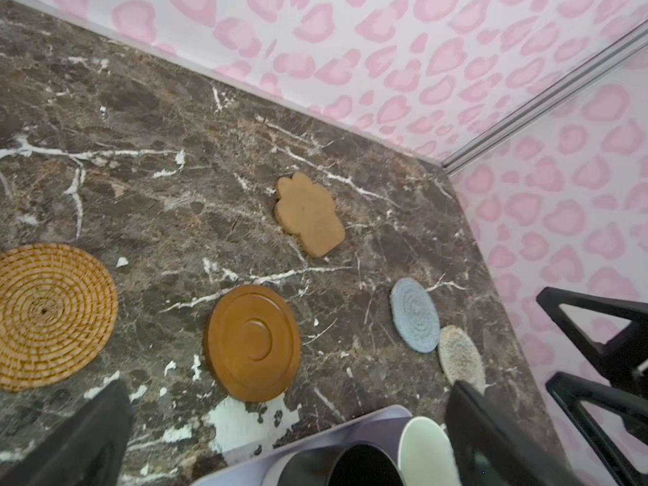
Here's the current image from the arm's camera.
| jaw tips to the woven rattan coaster located at [33, 317] forward along the gripper's axis | 13.7 centimeters |
| side offset from the fingertips to the dark brown round coaster located at [253, 340] | left: 3.0 centimeters |
| measured depth of the paw coaster located at [305, 206] | 48.3 centimeters |
| required lateral move for the woven rattan coaster located at [33, 317] | left |
| the paw coaster located at [305, 206] left or right of hand | right |
| the dark brown round coaster located at [253, 340] observed depth | 34.8 centimeters |
